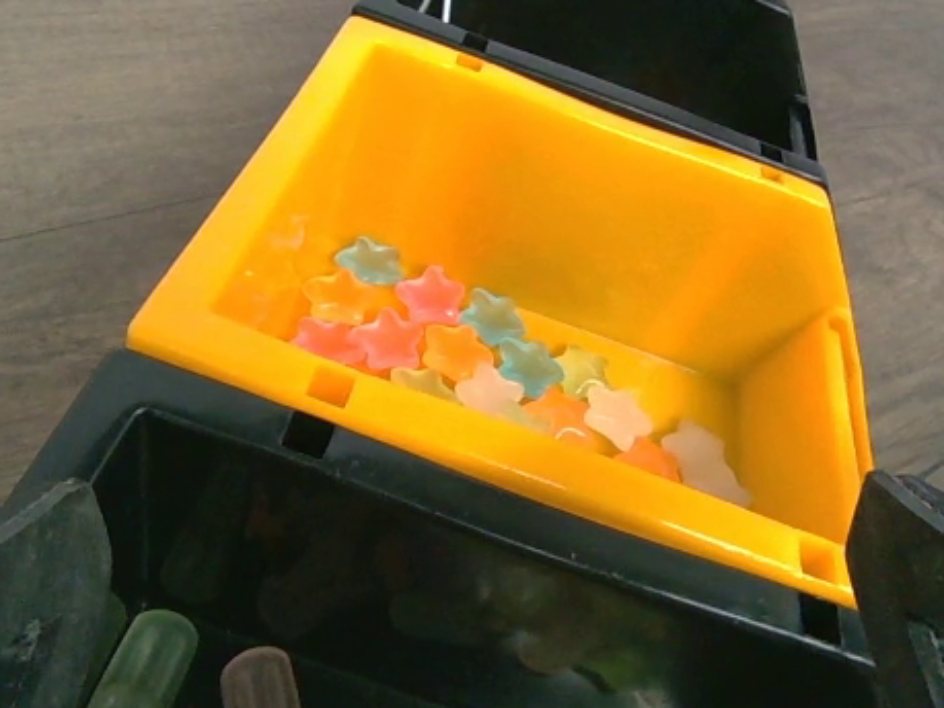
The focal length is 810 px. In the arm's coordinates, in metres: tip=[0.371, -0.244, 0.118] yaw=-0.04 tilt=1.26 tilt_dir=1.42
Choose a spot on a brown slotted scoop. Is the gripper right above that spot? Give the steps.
Brown slotted scoop: pixel (262, 692)
Spot straight below the gripper: below the picture
Error right in the picture ≈ -0.014 m
Error up in the picture ≈ 0.009 m
Picture right, in the arm's axes = (cos(yaw), sin(yaw)) = (cos(-0.04), sin(-0.04)) = (0.999, -0.040)
Picture up, in the arm's axes = (-sin(yaw), cos(yaw)) = (0.040, 0.999)
Move = error right × picture right + error up × picture up = -0.014 × (0.999, -0.040) + 0.009 × (0.040, 0.999) = (-0.014, 0.010) m
New position = tip + move = (0.371, -0.244) + (-0.014, 0.010) = (0.357, -0.234) m
Length of the move = √((-0.014)² + 0.010²) = 0.017 m
Lined up (within 0.02 m)? 0.017 < 0.02, so yes
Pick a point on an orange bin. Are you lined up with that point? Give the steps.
Orange bin: pixel (659, 250)
Spot straight below the gripper: below the picture
Error right in the picture ≈ 0.074 m
Error up in the picture ≈ 0.123 m
Picture right, in the arm's axes = (cos(yaw), sin(yaw)) = (cos(-0.04), sin(-0.04)) = (0.999, -0.040)
Picture up, in the arm's axes = (-sin(yaw), cos(yaw)) = (0.040, 0.999)
Move = error right × picture right + error up × picture up = 0.074 × (0.999, -0.040) + 0.123 × (0.040, 0.999) = (0.079, 0.120) m
New position = tip + move = (0.371, -0.244) + (0.079, 0.120) = (0.450, -0.124) m
Length of the move = √(0.079² + 0.120²) = 0.144 m
Lined up (within 0.02 m)? 0.144 ≥ 0.02, so no
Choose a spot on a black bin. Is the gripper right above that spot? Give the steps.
Black bin: pixel (673, 44)
Spot straight below the gripper: below the picture
Error right in the picture ≈ 0.100 m
Error up in the picture ≈ 0.242 m
Picture right, in the arm's axes = (cos(yaw), sin(yaw)) = (cos(-0.04), sin(-0.04)) = (0.999, -0.040)
Picture up, in the arm's axes = (-sin(yaw), cos(yaw)) = (0.040, 0.999)
Move = error right × picture right + error up × picture up = 0.100 × (0.999, -0.040) + 0.242 × (0.040, 0.999) = (0.110, 0.238) m
New position = tip + move = (0.371, -0.244) + (0.110, 0.238) = (0.481, -0.006) m
Length of the move = √(0.110² + 0.238²) = 0.262 m
Lined up (within 0.02 m)? 0.262 ≥ 0.02, so no
